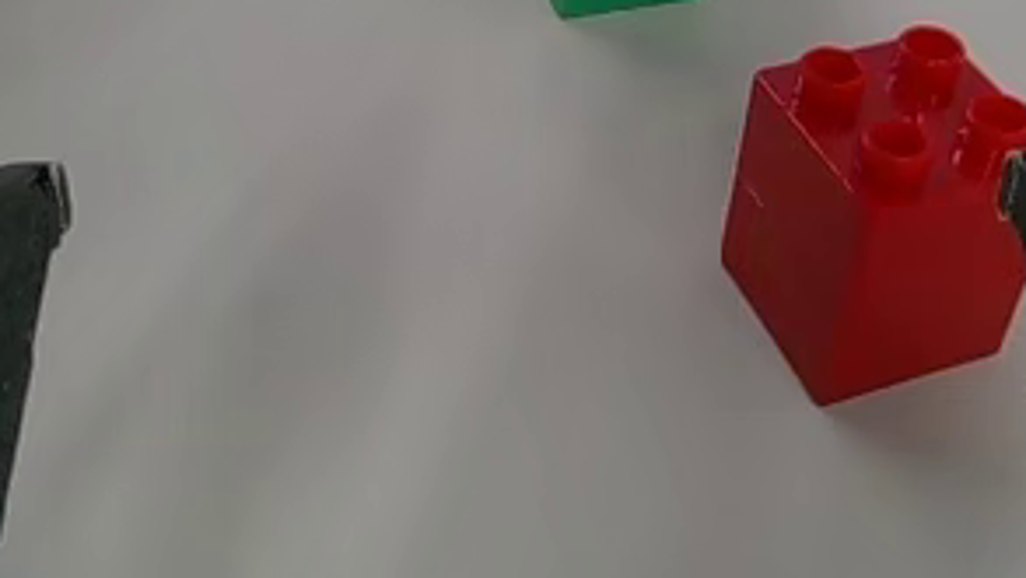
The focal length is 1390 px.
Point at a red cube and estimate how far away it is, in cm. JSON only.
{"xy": [873, 253], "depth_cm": 17.4}
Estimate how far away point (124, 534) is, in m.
0.17
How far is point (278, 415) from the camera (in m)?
0.19
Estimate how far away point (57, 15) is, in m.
0.26
